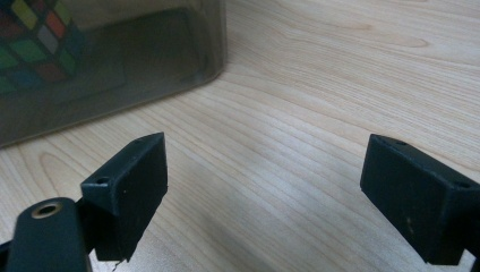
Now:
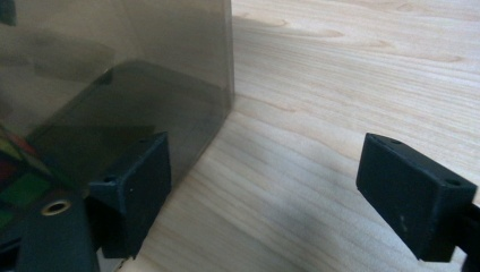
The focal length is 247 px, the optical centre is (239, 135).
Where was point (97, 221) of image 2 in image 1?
on the gripper
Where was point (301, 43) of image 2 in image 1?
[459, 73]
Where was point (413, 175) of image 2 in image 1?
on the gripper
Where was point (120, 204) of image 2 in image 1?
on the gripper
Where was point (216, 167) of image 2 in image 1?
[392, 245]
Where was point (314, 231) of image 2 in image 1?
out of view
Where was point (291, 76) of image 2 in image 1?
[461, 119]
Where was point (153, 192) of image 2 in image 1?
on the gripper
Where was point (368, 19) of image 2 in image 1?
out of view
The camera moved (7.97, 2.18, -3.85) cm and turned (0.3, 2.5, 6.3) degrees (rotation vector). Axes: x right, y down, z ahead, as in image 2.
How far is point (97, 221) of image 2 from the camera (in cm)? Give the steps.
Same point in image 1: it moves with the camera, so can't triangulate
Depth by eye ≈ 6.2 cm
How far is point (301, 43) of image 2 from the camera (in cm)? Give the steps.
Same point in image 1: (459, 73)
Lens distortion: small
Corrected for the turn = (459, 73) rotated by (-0.3, -2.5, -6.3) degrees = (432, 54)
Disparity in x = 432 - 301 = 131 px
Pixels from centre = 432 - 239 = 193 px
Depth = (focal length · move right - pixels from centre · move ahead) / disparity = (247 · 7.97 - 193 · (-3.85)) / 131 = (1968.59 - (-743.05)) / 131 = 2711.64 / 131 = 20.7 cm
